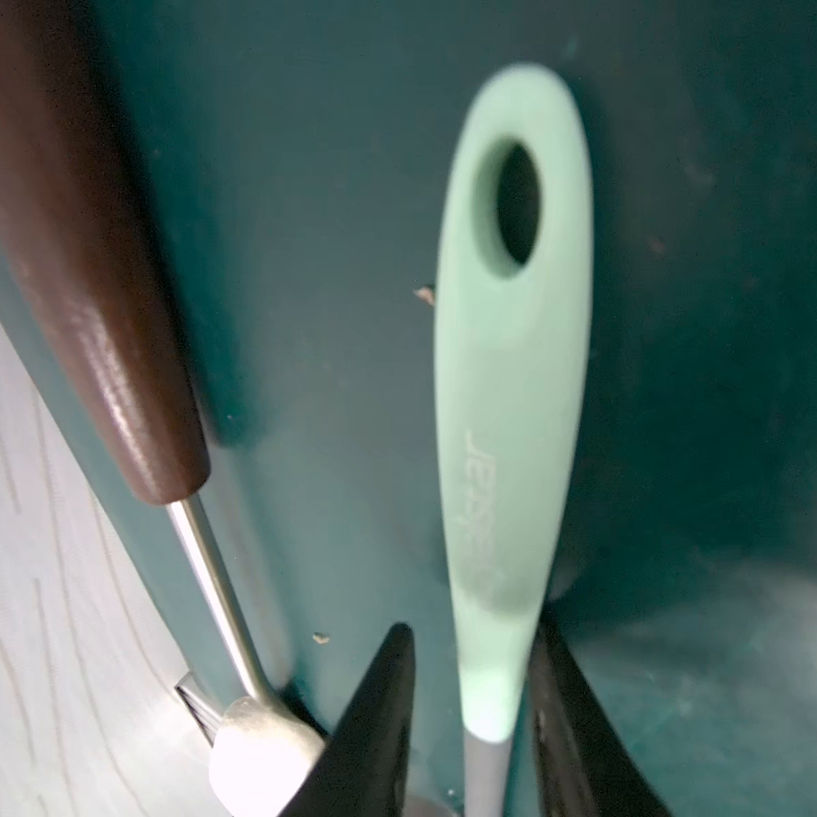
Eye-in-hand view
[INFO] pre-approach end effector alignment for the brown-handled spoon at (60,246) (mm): left: 69, then up: 74
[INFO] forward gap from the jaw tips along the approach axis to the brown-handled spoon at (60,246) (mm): 17
